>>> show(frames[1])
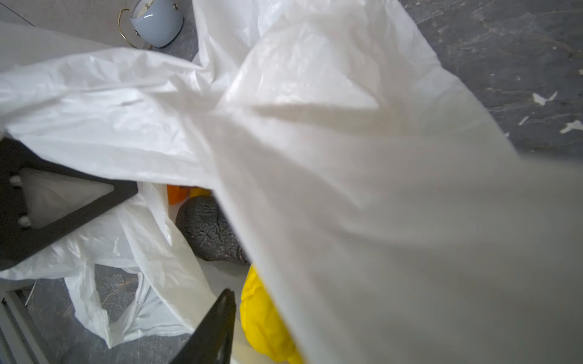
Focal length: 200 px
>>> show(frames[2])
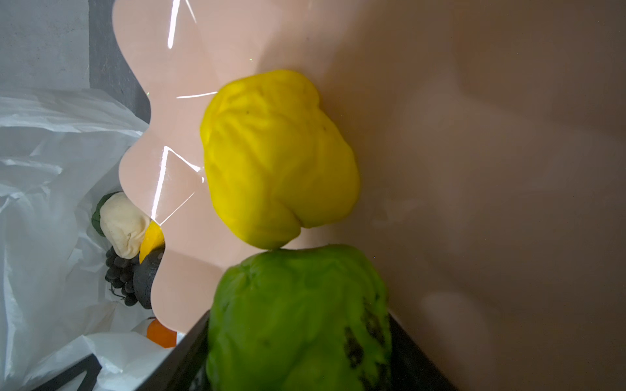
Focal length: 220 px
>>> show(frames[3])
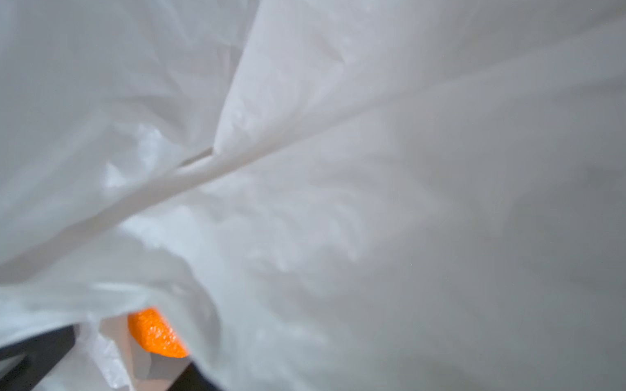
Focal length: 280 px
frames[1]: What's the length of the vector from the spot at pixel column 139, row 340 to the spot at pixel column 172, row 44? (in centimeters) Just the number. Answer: 44.1
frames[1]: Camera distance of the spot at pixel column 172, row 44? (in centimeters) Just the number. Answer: 38.6
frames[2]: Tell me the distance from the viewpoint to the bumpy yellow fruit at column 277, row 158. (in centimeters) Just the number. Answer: 6.5
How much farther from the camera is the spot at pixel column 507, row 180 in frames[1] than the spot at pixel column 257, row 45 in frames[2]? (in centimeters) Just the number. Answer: 4.0
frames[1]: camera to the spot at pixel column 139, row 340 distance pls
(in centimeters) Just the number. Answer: 22.5
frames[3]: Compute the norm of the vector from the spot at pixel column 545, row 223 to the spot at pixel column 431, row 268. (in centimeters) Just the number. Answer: 7.3
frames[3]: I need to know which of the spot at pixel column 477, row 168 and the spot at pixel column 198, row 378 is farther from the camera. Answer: spot at pixel column 477, row 168
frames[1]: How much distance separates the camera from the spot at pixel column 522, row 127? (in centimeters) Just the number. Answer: 14.0
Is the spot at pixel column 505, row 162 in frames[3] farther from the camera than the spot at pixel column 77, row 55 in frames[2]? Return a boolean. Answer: False
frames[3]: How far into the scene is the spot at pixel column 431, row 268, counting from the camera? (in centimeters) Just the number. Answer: 15.1
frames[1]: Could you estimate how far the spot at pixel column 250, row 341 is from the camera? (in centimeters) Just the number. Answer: 10.4
